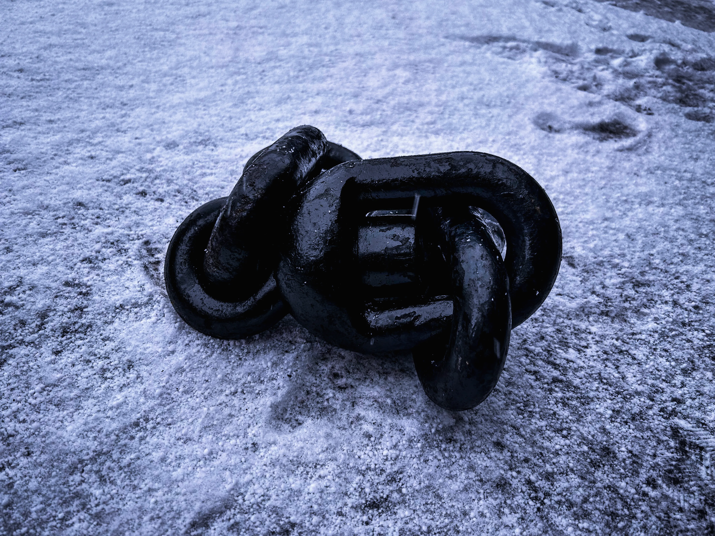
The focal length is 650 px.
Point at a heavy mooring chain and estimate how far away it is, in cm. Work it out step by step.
Position in the image: (373, 257)
Edges: (173, 240), (556, 271)
Size in pixels = √((556 - 173)² + (271 - 240)²) = 384 px
Real size ≈ 58.0 cm
Distance from the camera = focal length × real size / size in pixels = 650 × 58.0 / 384 = 98.2 cm
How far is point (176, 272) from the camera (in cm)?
107.5
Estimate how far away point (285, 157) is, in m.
1.02
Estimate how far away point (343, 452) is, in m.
0.97
